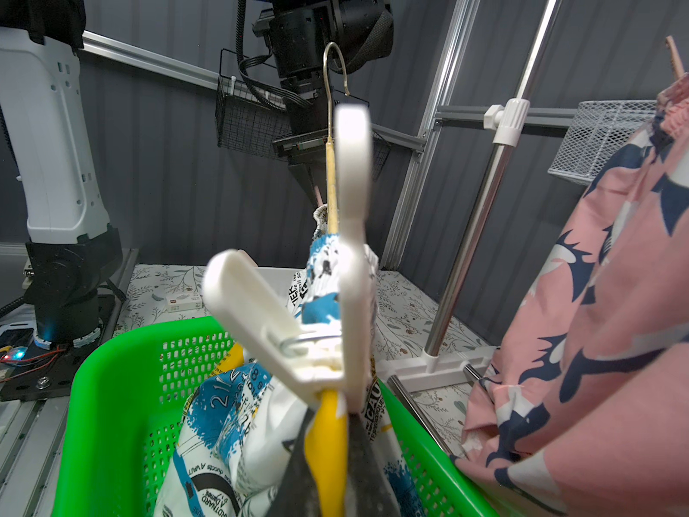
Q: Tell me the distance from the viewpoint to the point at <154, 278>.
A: Depth: 22.1 in.
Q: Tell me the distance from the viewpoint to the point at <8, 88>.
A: Depth: 10.0 in.
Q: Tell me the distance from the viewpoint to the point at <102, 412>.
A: Depth: 9.4 in.
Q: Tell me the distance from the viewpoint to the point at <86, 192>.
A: Depth: 12.5 in.
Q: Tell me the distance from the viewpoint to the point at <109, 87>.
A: Depth: 21.1 in.
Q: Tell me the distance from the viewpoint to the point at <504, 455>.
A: Depth: 11.5 in.
